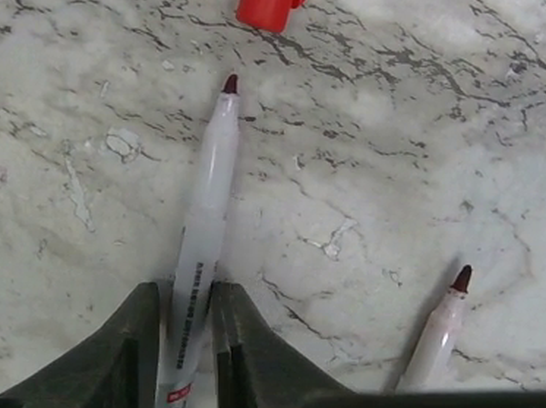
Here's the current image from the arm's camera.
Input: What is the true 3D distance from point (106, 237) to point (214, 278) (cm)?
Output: 3.0
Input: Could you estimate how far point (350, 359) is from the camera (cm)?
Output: 16.0
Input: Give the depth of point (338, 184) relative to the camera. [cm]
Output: 14.4
